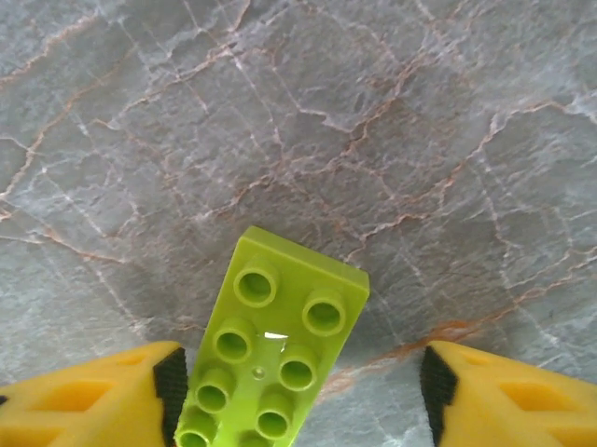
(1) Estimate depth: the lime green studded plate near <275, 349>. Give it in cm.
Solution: ~8.6 centimeters
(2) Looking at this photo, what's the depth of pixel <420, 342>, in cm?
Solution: ~9.2 centimeters
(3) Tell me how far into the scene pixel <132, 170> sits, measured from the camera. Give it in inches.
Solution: ~3.5 inches
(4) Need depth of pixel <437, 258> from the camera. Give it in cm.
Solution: ~8.6 centimeters
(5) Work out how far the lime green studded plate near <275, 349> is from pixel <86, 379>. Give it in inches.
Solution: ~1.5 inches
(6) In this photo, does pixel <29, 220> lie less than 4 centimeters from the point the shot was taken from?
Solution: No
